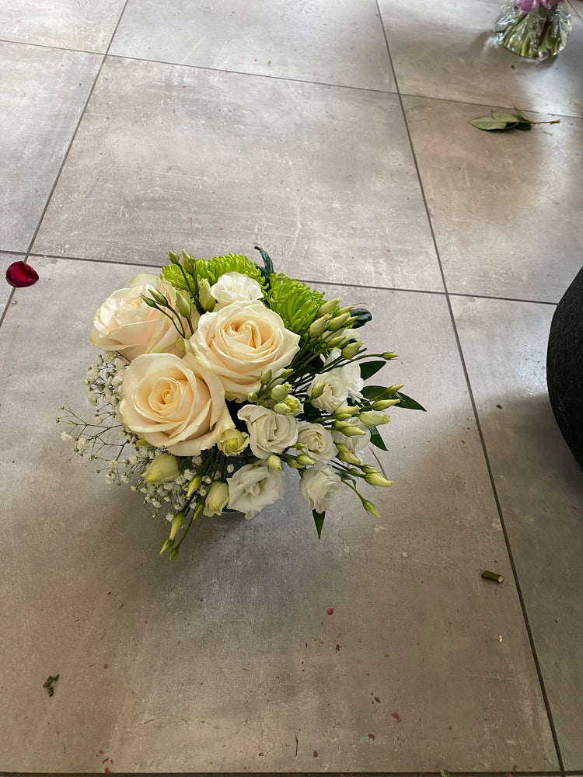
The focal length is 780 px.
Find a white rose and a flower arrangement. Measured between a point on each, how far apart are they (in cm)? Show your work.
White rose: at (173, 403), depth ≈ 57.4 cm
Flower arrangement: at (231, 391), depth ≈ 60.1 cm
Difference across the image ≈ 4.1 cm
Depth difference = 60.1 - 57.4 = 2.7 cm
Total distance = √(difference across the image² + depth difference²) = √(4.1² + 2.7²) = 4.9 cm
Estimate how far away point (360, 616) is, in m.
0.807
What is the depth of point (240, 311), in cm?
58.3
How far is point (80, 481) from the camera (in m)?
0.854
